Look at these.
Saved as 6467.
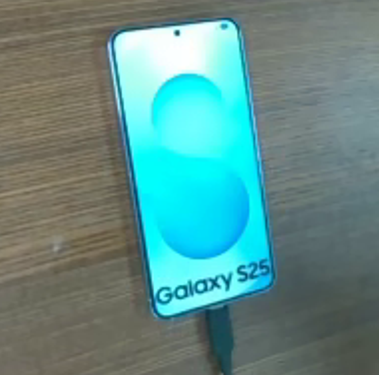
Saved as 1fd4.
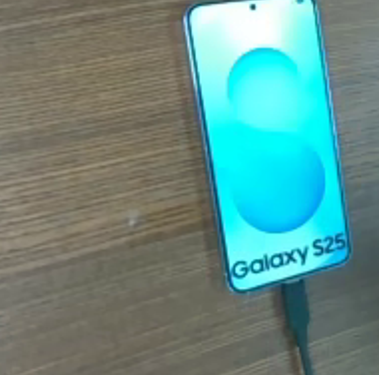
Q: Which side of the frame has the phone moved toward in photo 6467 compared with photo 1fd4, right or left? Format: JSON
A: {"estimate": "left"}
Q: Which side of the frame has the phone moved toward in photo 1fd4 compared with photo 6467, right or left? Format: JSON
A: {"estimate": "right"}
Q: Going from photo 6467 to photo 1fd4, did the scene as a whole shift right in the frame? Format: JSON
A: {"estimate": "yes"}
